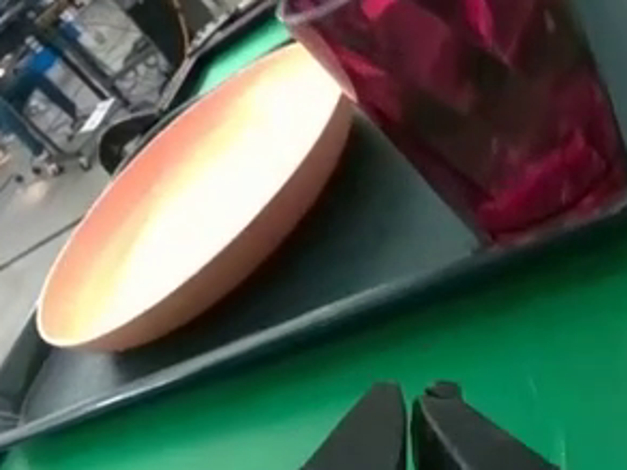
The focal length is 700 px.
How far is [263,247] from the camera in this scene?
0.343 meters

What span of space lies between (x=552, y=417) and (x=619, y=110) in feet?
0.436

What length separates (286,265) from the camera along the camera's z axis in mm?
347

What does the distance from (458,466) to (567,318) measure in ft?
0.518

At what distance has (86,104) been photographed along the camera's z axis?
4798 mm

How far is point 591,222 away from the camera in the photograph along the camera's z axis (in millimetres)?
215

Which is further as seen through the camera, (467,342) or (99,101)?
(99,101)

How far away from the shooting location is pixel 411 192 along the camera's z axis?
32.1 cm

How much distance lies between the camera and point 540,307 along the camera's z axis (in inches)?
8.95

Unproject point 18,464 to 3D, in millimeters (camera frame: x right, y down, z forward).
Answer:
(-166, 130, 388)

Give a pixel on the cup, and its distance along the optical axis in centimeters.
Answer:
(477, 59), 20.9 centimeters

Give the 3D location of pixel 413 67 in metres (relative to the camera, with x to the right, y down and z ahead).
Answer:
(0.030, -0.050, 0.213)

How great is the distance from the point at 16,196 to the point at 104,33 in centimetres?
133.0

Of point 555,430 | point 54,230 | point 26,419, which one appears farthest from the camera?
point 54,230

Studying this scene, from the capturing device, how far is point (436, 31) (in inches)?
8.03

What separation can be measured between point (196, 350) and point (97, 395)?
2.87 inches

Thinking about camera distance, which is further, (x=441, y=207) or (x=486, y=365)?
(x=441, y=207)

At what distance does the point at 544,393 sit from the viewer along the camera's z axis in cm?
20.3
